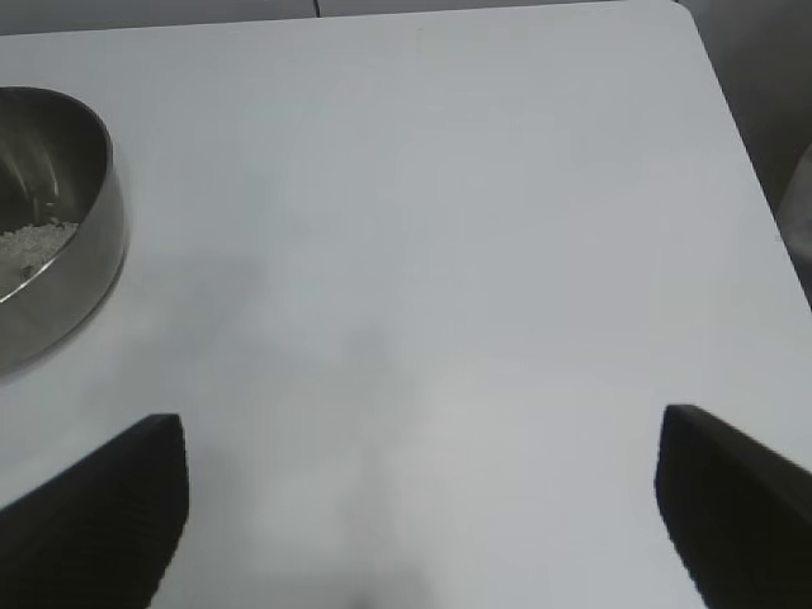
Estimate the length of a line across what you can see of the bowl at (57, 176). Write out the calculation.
Actual span ≈ 15.7 cm
Edges: (62, 94), (62, 338)
Span in the image = 338 - 94 = 244 px
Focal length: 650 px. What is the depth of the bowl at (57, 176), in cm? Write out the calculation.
Distance from the camera = focal length · actual span / span in the image = 650 · 15.7 / 244 = 41.8 cm
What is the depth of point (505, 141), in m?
0.501
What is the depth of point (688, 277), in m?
0.415
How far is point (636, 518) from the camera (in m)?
0.323
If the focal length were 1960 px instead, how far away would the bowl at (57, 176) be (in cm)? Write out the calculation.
Distance from the camera = focal length · actual span / span in the image = 1960 · 15.7 / 244 = 126.1 cm
